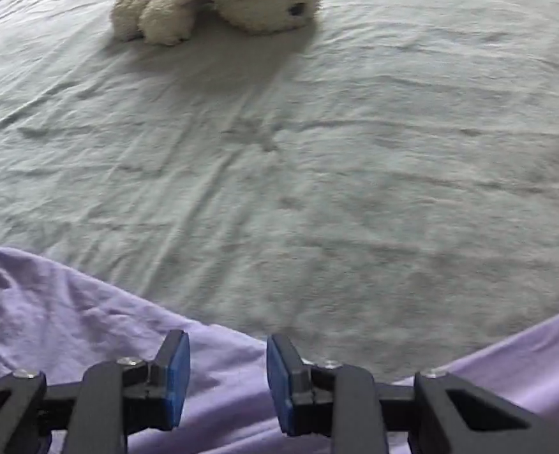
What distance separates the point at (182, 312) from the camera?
24.0 cm
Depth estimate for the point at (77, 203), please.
31.7 cm
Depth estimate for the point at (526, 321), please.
20.7 cm
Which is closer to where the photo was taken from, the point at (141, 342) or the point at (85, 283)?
The point at (141, 342)
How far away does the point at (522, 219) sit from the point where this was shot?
25.2 cm
